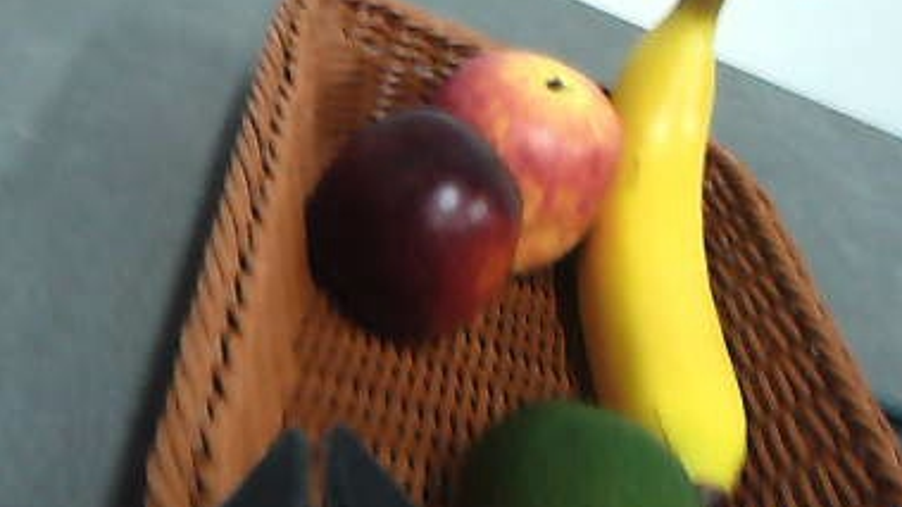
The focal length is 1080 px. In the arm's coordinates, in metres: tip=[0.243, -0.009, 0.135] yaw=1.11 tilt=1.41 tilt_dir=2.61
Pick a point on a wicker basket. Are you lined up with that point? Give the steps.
Wicker basket: pixel (232, 346)
Spot straight below the gripper: below the picture
Offset right in the picture ≈ 0.001 m
Offset up in the picture ≈ 0.083 m
Picture right, in the arm's axes = (cos(yaw), sin(yaw)) = (cos(1.11), sin(1.11)) = (0.445, 0.896)
Picture up, in the arm's axes = (-sin(yaw), cos(yaw)) = (-0.896, 0.445)
Move = offset right · picture right + offset up · picture up = 0.001 · (0.445, 0.896) + 0.083 · (-0.896, 0.445) = (-0.074, 0.038) m
Target = tip + move = (0.243, -0.009) + (-0.074, 0.038) = (0.169, 0.029) m
Length of the move = √((-0.074)² + 0.038²) = 0.083 m
Lined up (within 0.02 m)? 0.083 ≥ 0.02, so no
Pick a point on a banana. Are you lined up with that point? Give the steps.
Banana: pixel (655, 258)
Spot straight below the gripper: below the picture
Offset right in the picture ≈ 0.141 m
Offset up in the picture ≈ 0.202 m
Picture right, in the arm's axes = (cos(yaw), sin(yaw)) = (cos(1.11), sin(1.11)) = (0.445, 0.896)
Picture up, in the arm's axes = (-sin(yaw), cos(yaw)) = (-0.896, 0.445)
Move = offset right · picture right + offset up · picture up = 0.141 · (0.445, 0.896) + 0.202 · (-0.896, 0.445) = (-0.118, 0.216) m
Target = tip + move = (0.243, -0.009) + (-0.118, 0.216) = (0.125, 0.207) m
Length of the move = √((-0.118)² + 0.216²) = 0.246 m
Lined up (within 0.02 m)? 0.246 ≥ 0.02, so no
